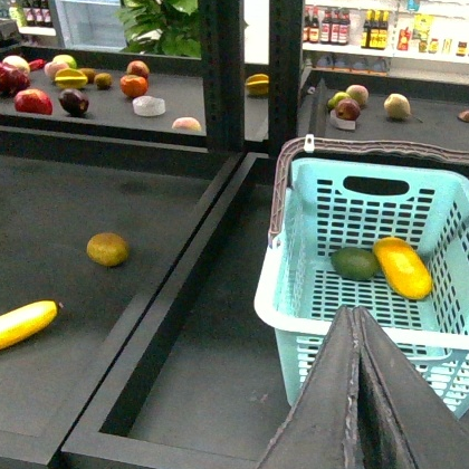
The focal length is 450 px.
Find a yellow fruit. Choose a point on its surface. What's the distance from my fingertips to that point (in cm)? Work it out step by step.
Where the fingertips would meet: at (347, 316), depth: about 10.2 cm
Yellow fruit: at (107, 248), depth: about 75.3 cm
Ahead = object depth - fingertip depth = 75.3 - 10.2 = 65.1 cm
Right of the fingertips: about -34.0 cm
Down from the fingertips: about 0.4 cm
Distance = sqrt(ahead^2 + right^2 + down^2) = sqrt(65.1^2 + (-34.0)^2 + 0.4^2) = 73.4 cm
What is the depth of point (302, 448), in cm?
6.1
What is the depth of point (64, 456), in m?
0.436
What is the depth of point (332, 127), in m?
1.369
